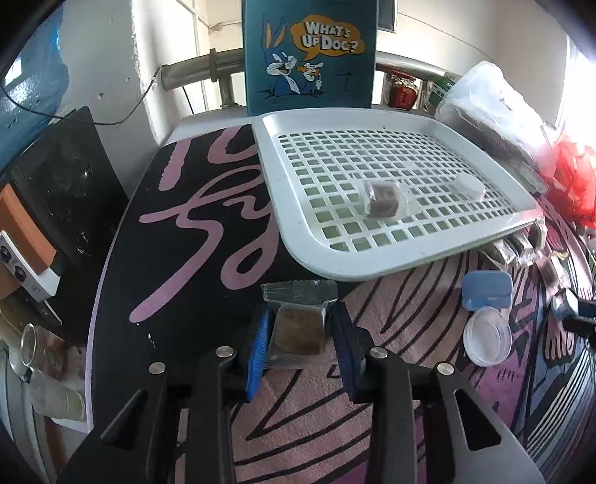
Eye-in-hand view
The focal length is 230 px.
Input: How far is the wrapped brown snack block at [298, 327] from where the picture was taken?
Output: The depth is 11.1 cm.
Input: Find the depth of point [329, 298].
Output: Close to 11.6 cm.
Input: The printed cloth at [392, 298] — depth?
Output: That's 13.5 cm.
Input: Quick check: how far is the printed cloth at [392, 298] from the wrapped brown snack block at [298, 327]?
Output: 6.4 cm
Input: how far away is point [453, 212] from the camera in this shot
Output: Looks like 17.4 cm.
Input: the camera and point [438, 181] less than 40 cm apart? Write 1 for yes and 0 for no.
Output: 1
